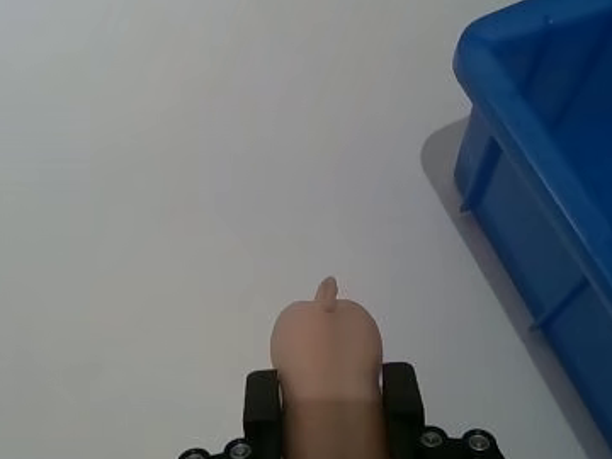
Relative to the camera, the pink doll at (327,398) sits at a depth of 17 cm.
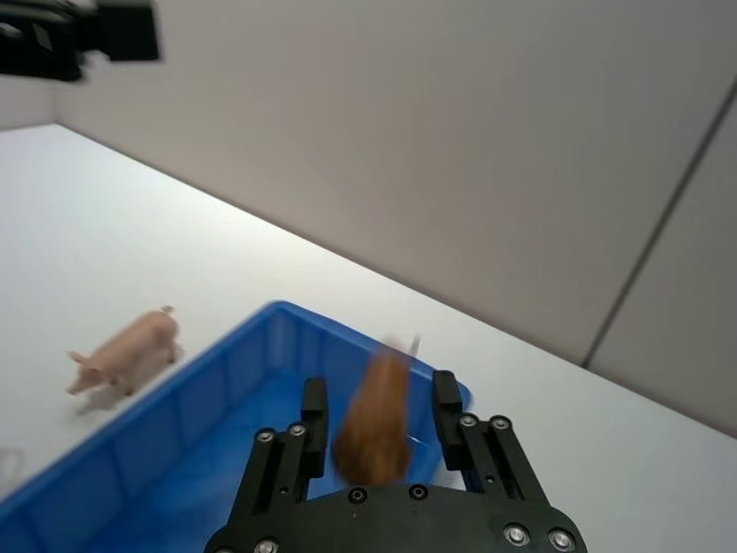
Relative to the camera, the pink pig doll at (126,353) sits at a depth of 36 cm.
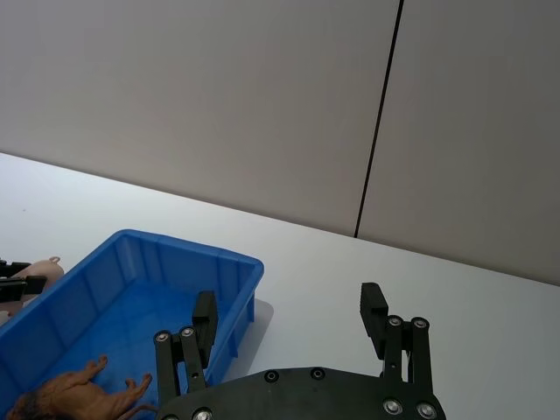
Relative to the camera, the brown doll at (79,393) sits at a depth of 27 cm.
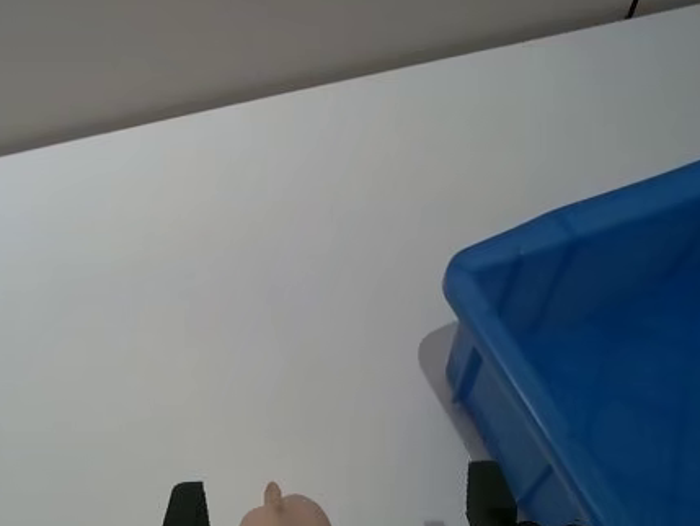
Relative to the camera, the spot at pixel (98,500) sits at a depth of 23 cm.
